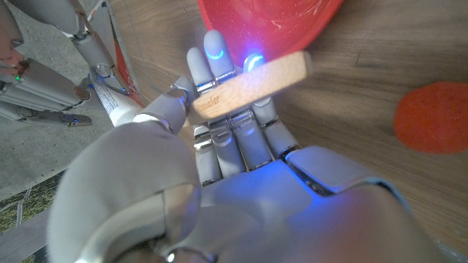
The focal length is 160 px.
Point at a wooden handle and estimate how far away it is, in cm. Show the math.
Pixel: (251, 82)
Edge pixels: (242, 74), (255, 101)
Apparent span = √((255 − 242)² + (101 − 74)²) = 30 px
True span ≈ 1.7 cm
Distance = focal length × true span ÷ apparent span = 160 × 1.7 ÷ 30 = 9.1 cm
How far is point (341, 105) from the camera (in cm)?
16.5
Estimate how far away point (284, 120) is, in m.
0.224
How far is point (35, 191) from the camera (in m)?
0.636
